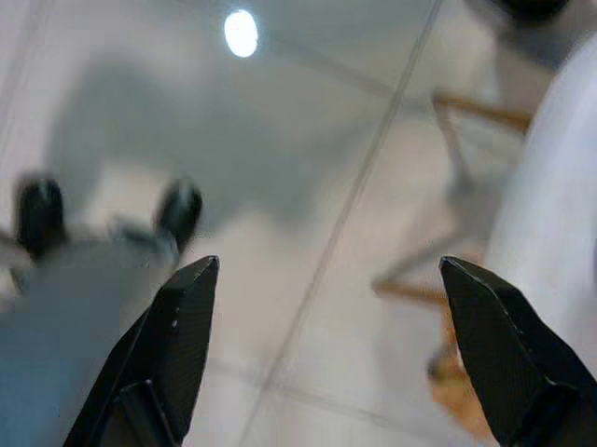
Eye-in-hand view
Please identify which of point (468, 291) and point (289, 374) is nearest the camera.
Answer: point (468, 291)
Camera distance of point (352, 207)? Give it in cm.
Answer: 67.5
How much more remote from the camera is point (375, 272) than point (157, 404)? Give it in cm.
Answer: 62.2
